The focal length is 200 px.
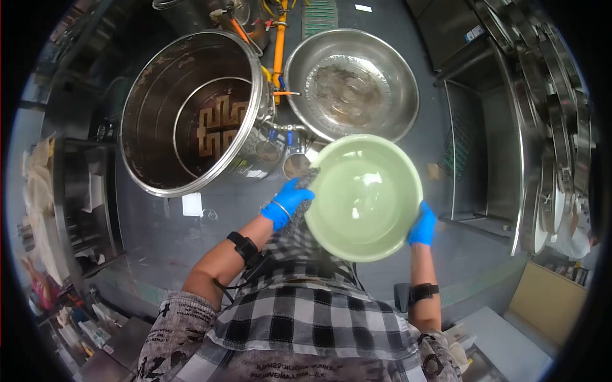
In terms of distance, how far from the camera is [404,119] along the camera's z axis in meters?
1.056

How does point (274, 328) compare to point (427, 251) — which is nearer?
point (274, 328)

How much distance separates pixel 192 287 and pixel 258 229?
6.75 inches

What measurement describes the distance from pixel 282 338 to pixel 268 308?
41mm

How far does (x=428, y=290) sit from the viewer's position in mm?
322

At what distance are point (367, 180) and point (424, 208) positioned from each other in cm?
18.0

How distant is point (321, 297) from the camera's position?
225 millimetres

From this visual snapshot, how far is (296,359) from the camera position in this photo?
140 millimetres

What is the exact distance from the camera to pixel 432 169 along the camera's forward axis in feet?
4.193

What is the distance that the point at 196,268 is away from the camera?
0.288m

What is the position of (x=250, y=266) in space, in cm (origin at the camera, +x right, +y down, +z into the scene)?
(-10.7, 14.5, 35.0)

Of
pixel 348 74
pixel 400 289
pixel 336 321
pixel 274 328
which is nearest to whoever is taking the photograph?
pixel 274 328

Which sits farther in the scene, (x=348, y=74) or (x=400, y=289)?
(x=348, y=74)

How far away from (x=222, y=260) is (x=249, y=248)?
2.23 inches

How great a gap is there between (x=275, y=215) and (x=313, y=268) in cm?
14.8

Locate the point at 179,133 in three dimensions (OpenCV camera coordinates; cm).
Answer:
(-61.9, -28.5, 78.7)

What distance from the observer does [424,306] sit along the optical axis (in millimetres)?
306

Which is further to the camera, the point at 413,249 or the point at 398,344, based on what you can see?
the point at 413,249

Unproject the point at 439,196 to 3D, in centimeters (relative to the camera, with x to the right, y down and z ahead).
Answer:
(105.6, 3.5, 129.1)

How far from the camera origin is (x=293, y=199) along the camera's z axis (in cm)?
41.0

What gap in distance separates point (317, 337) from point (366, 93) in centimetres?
138.6

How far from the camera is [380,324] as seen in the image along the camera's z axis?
19.4 cm

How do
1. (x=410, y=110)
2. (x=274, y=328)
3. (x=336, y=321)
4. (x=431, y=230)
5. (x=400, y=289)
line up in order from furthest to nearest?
(x=410, y=110), (x=431, y=230), (x=400, y=289), (x=336, y=321), (x=274, y=328)
